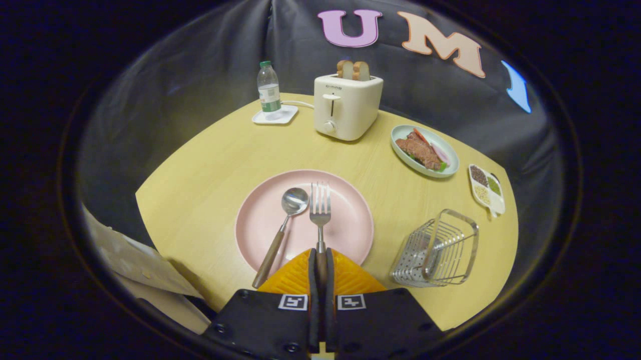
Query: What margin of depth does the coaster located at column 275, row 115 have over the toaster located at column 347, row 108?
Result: 15.5 cm
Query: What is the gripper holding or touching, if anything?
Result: The handle of a fork
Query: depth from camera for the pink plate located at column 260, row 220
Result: 25.6 cm
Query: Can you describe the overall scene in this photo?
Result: A light wooden-looking table is set with several kitchen and dining items, seen through a wide round lens. There is a plate with cutlery, a toaster with bread, a bottle, a dish of food, a small divided dish and a wire basket. Dark fabric hangs behind the table, with large colourful letters on it.
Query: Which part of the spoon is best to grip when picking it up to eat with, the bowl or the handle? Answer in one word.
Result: Handle
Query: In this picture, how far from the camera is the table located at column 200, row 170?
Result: 34.3 cm
